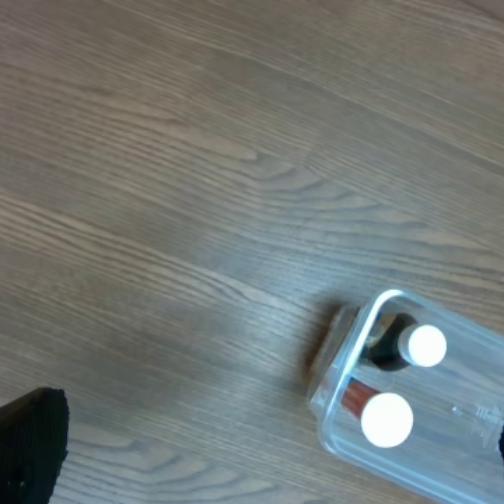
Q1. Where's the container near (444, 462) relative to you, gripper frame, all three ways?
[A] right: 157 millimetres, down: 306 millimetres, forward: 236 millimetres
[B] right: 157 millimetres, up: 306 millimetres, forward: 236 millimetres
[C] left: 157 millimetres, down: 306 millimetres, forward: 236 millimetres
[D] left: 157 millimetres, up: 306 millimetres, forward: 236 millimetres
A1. A

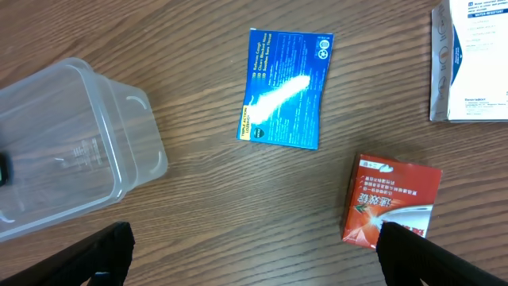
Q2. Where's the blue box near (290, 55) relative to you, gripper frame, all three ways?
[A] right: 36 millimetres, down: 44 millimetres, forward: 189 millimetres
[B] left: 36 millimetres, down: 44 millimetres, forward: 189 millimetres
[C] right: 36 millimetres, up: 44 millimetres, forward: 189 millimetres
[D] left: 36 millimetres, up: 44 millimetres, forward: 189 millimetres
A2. C

